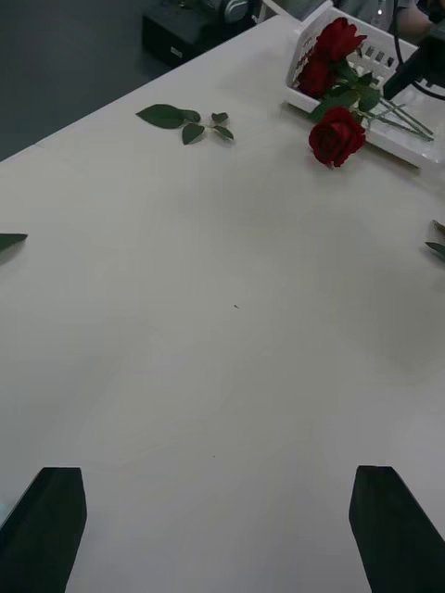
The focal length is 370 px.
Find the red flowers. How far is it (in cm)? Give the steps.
Position in the image: (335, 134)
Endpoints: (320, 120), (351, 154)
Size in pixels = √((351 − 320)² + (154 − 120)²) = 46 px
Actual size ≈ 7.5 cm
Distance = focal length × actual size / size in pixels = 370 × 7.5 / 46 = 60.3 cm
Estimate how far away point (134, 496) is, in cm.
30.2
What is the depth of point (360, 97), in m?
0.678
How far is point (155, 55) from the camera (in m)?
2.178
